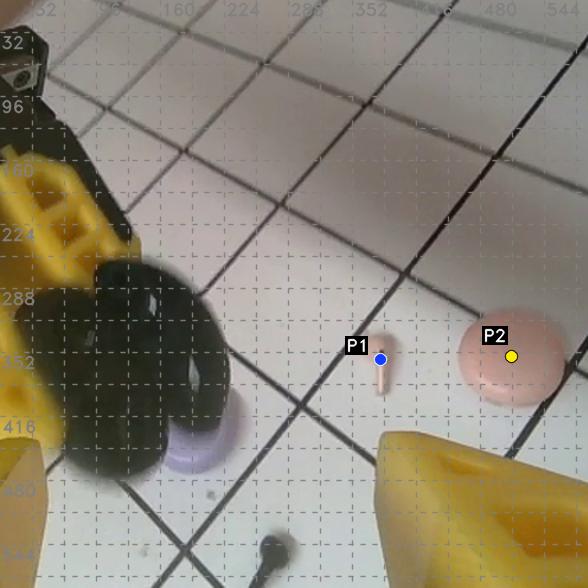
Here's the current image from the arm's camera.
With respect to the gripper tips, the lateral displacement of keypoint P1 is 3.9 inches right.
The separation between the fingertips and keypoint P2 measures 11.4 inches.
